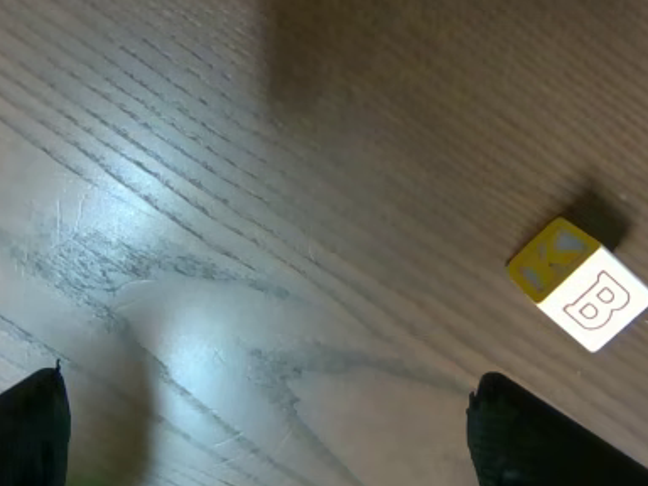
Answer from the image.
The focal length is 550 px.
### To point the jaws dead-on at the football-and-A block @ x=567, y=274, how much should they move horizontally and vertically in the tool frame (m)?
0.102 m right / 0.030 m down

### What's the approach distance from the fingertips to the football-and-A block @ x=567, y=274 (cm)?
approximately 8.6 cm

